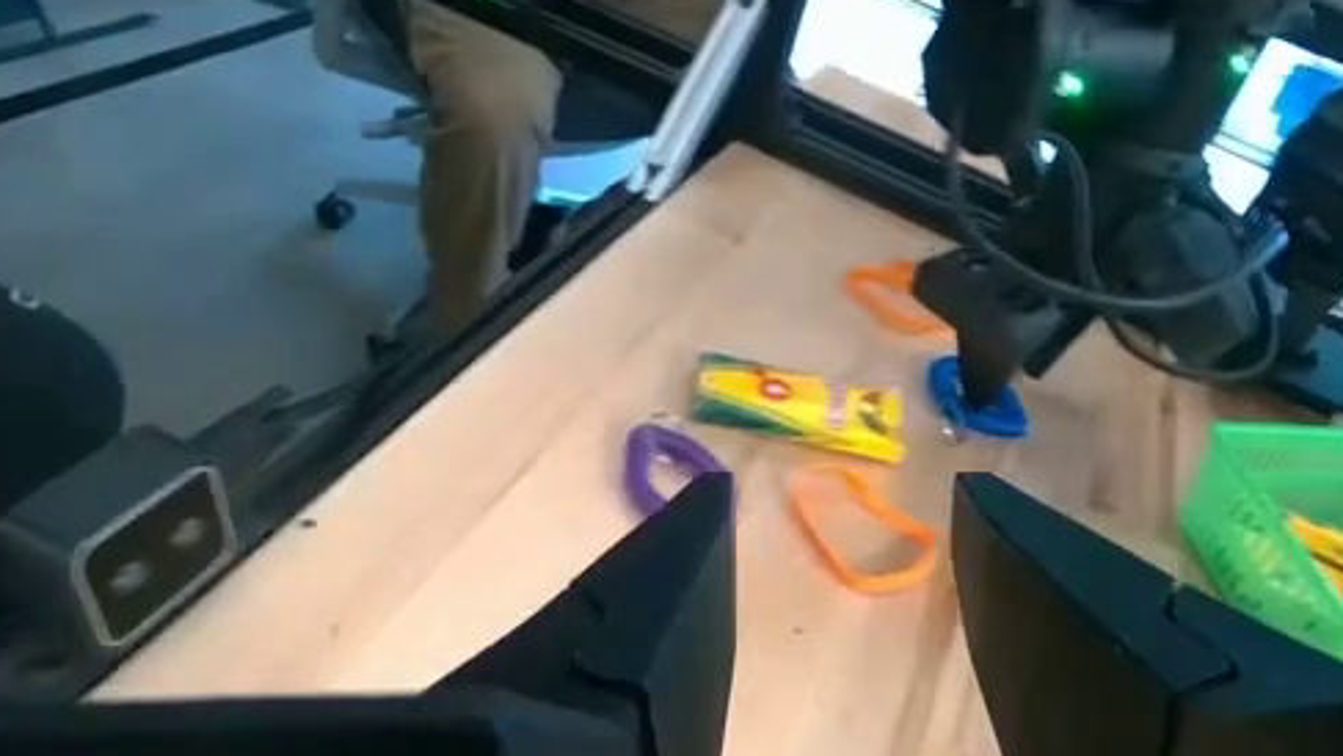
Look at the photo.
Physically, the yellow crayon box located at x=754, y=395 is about 9.5cm in length.
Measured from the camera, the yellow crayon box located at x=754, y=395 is 39.3cm away.
